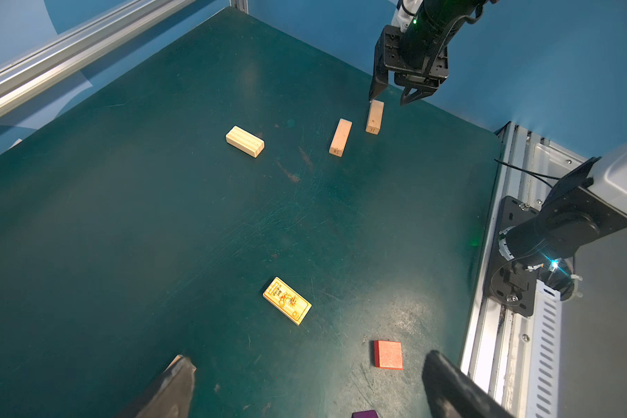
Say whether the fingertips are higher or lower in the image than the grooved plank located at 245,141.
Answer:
Lower
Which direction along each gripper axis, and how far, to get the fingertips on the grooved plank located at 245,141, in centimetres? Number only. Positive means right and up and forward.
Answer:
-9.9, 3.4, 35.9
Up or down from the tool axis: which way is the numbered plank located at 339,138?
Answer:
up
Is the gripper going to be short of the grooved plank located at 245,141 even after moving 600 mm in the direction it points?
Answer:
No
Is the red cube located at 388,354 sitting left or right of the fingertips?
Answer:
right
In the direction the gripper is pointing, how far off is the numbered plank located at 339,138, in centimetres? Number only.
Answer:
39.2
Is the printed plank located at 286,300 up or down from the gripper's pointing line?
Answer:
down
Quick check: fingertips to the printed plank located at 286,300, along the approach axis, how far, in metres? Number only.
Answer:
0.174
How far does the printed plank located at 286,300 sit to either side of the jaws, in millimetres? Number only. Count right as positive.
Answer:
-22
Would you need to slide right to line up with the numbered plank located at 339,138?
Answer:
Yes
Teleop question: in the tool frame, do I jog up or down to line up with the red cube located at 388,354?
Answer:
down
